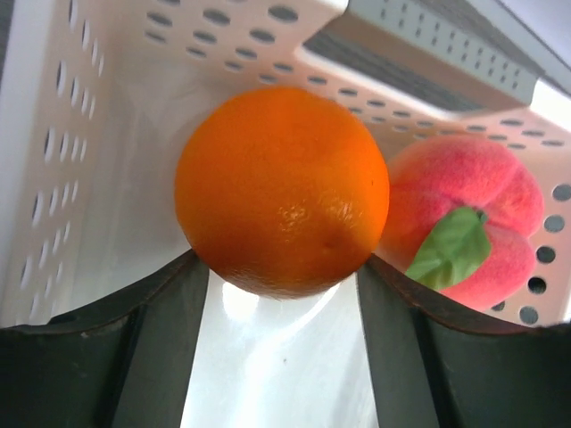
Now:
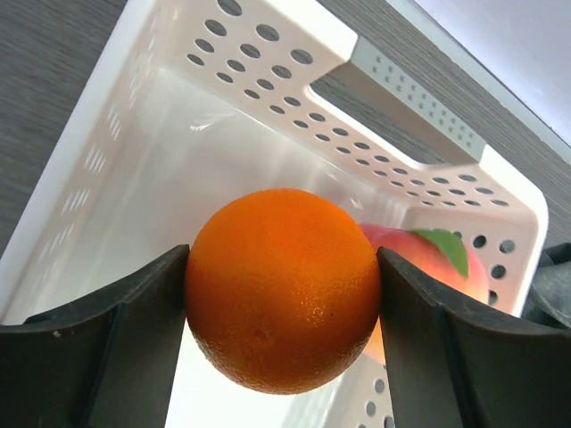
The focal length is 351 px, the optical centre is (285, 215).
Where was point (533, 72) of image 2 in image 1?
out of view
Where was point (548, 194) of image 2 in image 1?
out of view
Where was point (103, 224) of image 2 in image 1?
[98, 222]
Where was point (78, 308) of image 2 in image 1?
on the gripper
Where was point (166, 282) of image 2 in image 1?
on the gripper
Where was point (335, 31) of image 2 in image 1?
out of view
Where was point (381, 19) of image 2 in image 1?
out of view
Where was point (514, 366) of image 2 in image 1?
on the gripper
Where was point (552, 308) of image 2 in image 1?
out of view
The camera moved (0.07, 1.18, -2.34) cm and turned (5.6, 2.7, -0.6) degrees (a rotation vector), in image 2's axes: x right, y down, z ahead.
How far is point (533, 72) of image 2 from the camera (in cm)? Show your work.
Same point in image 1: out of view, so can't triangulate
Depth by eye ≈ 27.6 cm
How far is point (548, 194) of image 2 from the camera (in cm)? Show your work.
Same point in image 1: out of view, so can't triangulate
Depth by eye ≈ 32.5 cm
